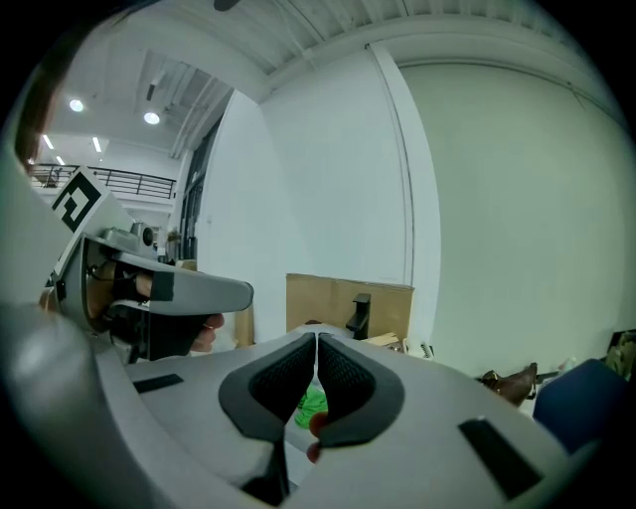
What's the z-distance of the spot at (179, 252) from the camera? About 329.4 cm.
What's the z-distance of the spot at (237, 136) from the camera? About 130.0 cm.
What's the z-distance of the spot at (457, 254) from the camera? About 53.4 cm.
